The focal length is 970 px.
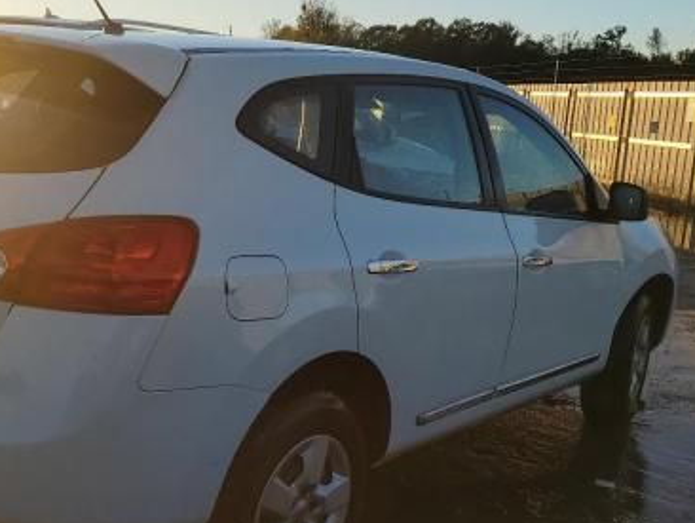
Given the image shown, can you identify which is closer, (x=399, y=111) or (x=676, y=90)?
(x=399, y=111)

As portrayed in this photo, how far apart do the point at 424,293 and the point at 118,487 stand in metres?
1.28

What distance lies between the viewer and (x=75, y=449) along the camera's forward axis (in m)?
2.24

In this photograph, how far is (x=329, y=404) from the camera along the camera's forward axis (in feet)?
9.39

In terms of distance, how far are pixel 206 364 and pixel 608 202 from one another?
2787mm

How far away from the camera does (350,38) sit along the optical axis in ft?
168

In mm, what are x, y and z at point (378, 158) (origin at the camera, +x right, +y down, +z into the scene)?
(99, -333, 3193)

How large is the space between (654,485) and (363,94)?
7.93 feet

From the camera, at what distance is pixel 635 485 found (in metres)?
4.49

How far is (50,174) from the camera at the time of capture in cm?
237

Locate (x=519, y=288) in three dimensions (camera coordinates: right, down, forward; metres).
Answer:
(0.66, 0.10, 3.81)

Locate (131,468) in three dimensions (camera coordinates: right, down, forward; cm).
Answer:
(-52, 50, 231)

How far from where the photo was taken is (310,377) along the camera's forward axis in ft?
9.27

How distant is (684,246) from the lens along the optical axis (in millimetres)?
13585

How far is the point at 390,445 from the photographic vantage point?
10.7ft

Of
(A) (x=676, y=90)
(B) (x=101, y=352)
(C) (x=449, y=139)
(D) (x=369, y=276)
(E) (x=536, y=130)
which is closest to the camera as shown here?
(B) (x=101, y=352)

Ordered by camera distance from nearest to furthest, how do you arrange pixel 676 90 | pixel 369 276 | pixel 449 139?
pixel 369 276 < pixel 449 139 < pixel 676 90

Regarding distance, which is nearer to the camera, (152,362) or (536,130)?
(152,362)

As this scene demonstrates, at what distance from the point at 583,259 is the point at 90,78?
2525 millimetres

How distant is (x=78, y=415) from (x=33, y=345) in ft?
0.66

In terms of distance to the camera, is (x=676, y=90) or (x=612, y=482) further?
(x=676, y=90)

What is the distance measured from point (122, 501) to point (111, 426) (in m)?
0.20

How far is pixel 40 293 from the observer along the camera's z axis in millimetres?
2266
